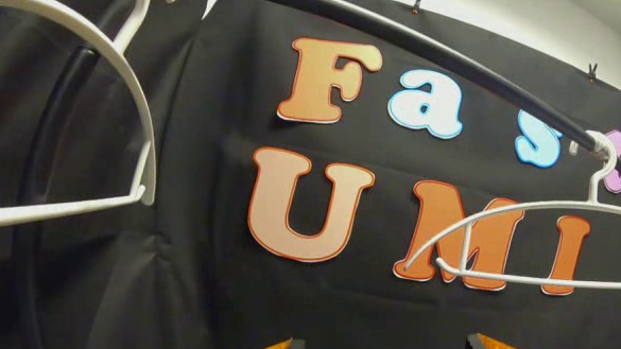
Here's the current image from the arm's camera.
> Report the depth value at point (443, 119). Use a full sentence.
The camera is separated from point (443, 119) by 904 mm.
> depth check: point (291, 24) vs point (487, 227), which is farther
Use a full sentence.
Between point (291, 24) and point (487, 227), the greater distance from the camera belongs to point (291, 24).
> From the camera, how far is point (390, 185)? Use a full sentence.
In this image, the depth of point (390, 185) is roughly 882 mm.
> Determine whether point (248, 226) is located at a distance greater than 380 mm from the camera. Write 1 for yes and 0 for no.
1
